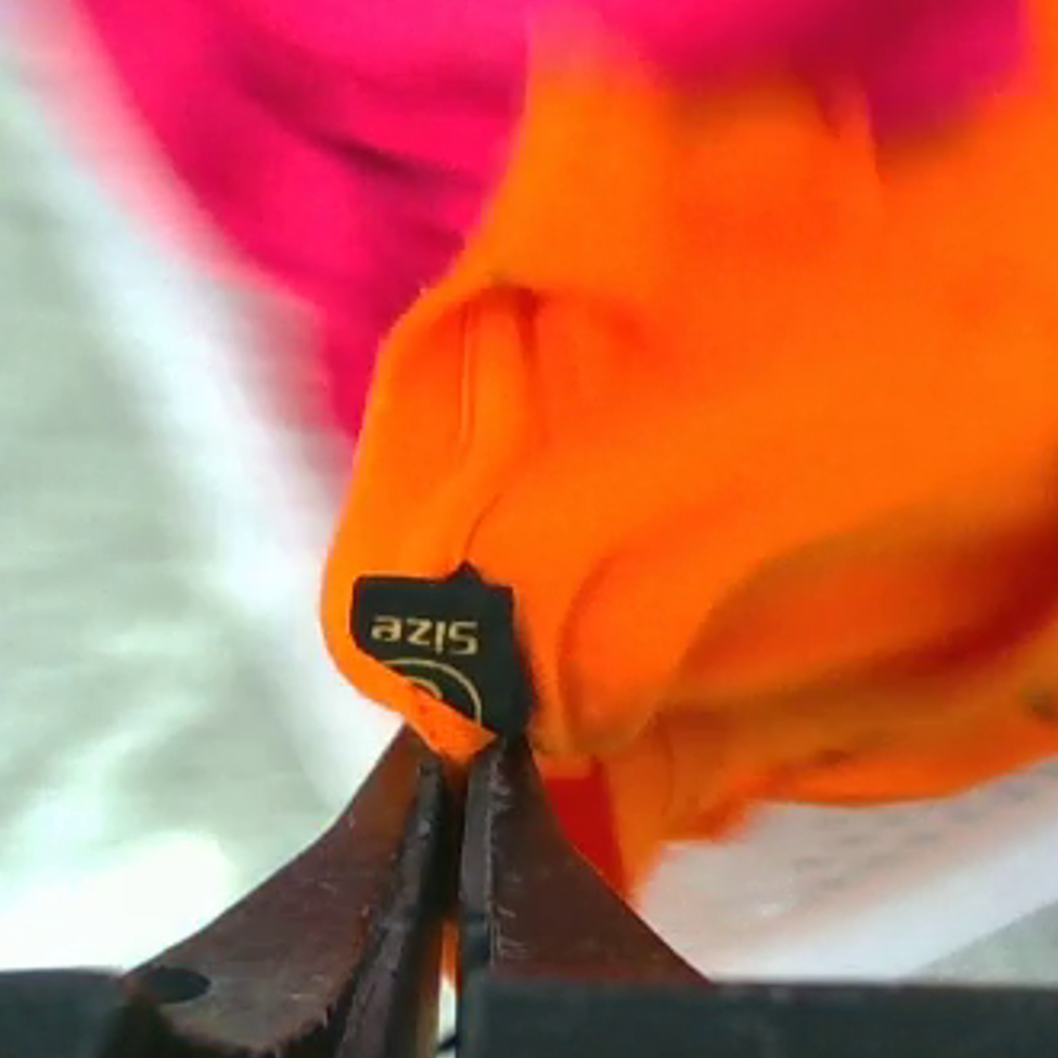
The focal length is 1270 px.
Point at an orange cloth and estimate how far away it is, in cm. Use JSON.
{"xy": [876, 472], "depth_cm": 17.6}
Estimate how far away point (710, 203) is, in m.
0.19
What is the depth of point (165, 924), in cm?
34.0
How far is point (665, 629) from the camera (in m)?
0.16
